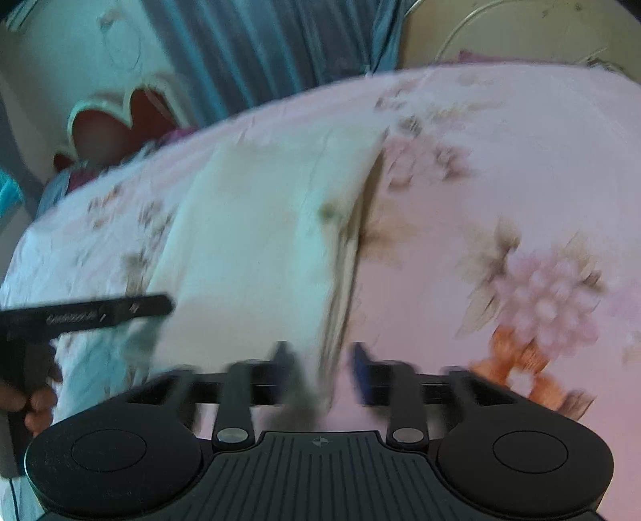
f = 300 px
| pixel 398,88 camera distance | 39.6 cm |
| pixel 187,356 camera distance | 18.9 cm |
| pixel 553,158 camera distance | 22.1 cm |
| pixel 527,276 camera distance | 16.8 cm |
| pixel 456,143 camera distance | 27.8 cm |
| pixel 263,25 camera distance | 104.6 cm |
